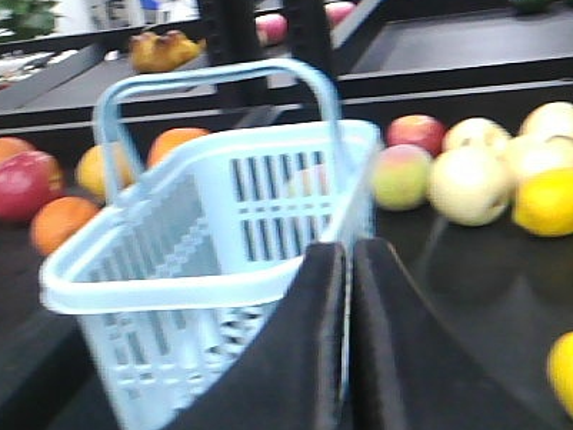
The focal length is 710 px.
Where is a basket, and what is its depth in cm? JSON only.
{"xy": [169, 260], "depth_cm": 61.0}
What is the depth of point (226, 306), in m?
0.414
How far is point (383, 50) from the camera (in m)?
1.506
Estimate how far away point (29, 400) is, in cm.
50.7
